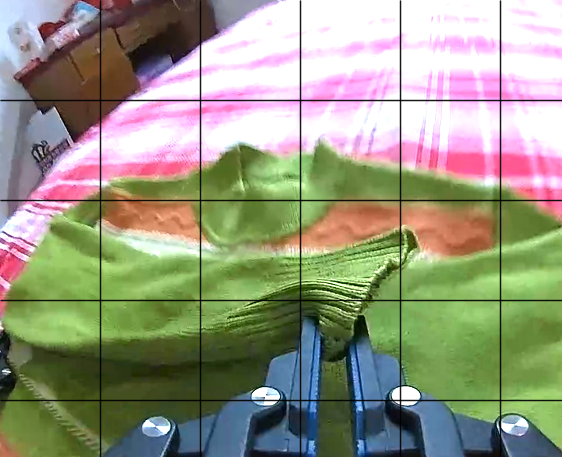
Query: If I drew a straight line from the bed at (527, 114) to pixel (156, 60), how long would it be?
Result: 195.4 cm
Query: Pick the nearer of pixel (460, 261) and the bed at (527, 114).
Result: pixel (460, 261)
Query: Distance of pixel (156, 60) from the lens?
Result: 175.7 cm
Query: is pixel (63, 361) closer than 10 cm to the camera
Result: no
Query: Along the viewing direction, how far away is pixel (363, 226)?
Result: 21.3 cm
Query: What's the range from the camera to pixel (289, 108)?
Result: 37.4 cm
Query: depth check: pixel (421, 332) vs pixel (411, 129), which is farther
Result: pixel (411, 129)
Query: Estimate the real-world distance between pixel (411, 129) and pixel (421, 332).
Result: 19.3 cm
